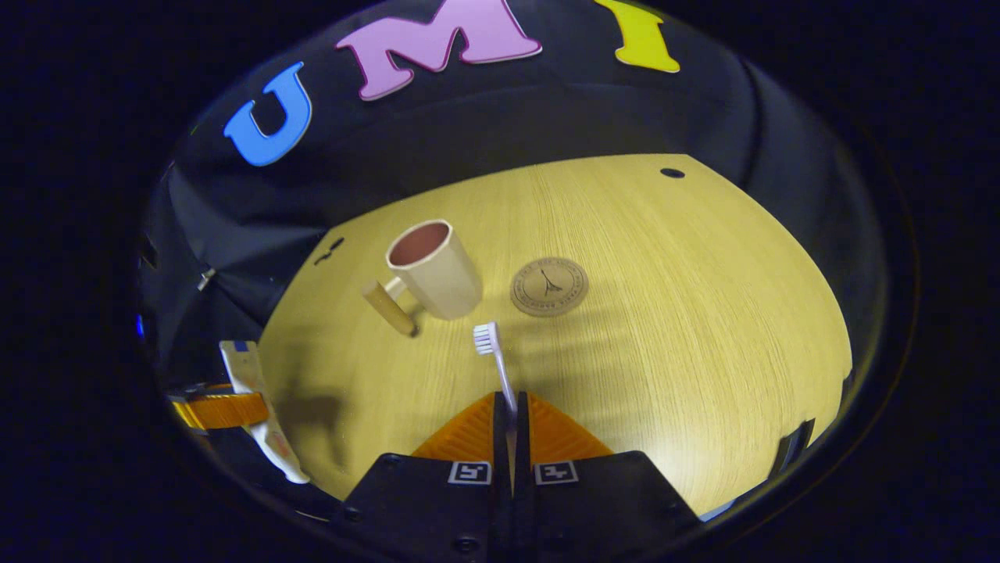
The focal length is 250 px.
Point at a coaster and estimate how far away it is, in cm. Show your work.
Pixel: (550, 284)
Opposite edges: (511, 286), (588, 286)
Apparent size = 588 - 511 = 77 px
Physical size ≈ 8.9 cm
Distance = focal length * physical size / apparent size = 250 * 8.9 / 77 = 28.9 cm
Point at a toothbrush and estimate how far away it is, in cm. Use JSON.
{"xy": [484, 331], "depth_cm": 17.2}
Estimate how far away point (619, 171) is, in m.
0.425
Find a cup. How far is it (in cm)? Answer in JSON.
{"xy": [428, 260], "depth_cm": 21.2}
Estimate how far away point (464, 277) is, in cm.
24.9
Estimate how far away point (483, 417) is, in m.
0.110
